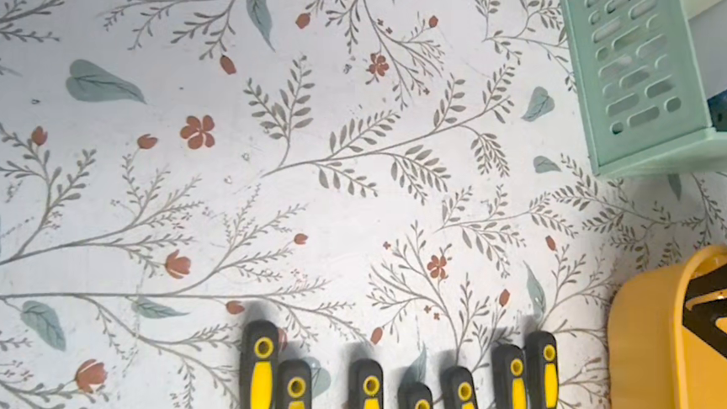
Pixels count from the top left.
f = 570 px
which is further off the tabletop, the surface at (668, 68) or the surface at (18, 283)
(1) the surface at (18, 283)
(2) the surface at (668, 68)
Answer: (2) the surface at (668, 68)
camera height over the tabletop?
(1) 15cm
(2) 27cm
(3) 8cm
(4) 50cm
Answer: (2) 27cm
